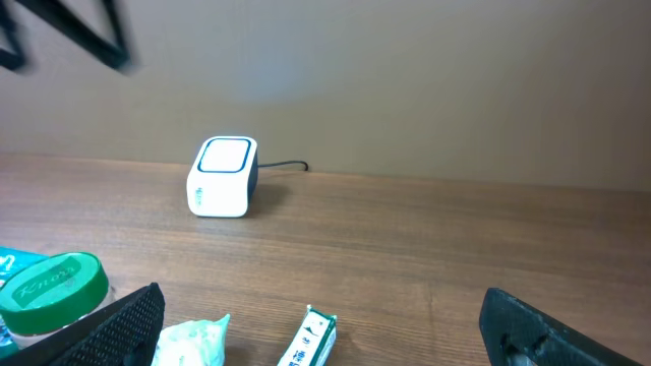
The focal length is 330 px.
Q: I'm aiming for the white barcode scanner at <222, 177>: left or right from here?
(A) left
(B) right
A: A
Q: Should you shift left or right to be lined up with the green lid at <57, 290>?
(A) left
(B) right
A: A
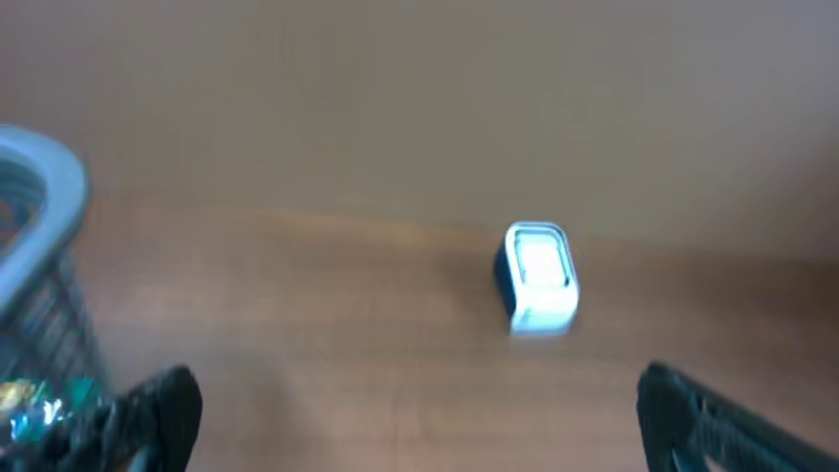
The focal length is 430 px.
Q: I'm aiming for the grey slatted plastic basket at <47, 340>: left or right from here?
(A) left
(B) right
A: A
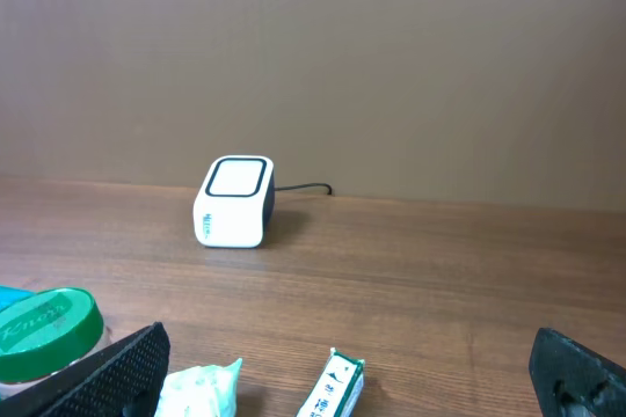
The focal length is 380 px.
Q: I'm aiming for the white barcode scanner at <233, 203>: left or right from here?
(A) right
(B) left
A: B
